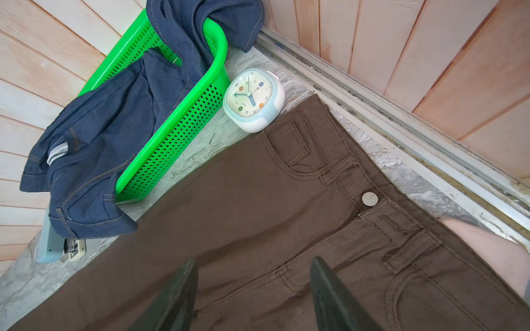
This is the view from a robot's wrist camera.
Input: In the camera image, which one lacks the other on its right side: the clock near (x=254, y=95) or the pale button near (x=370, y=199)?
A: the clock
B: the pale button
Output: B
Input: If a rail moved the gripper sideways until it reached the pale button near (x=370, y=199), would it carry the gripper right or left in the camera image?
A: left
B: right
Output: B
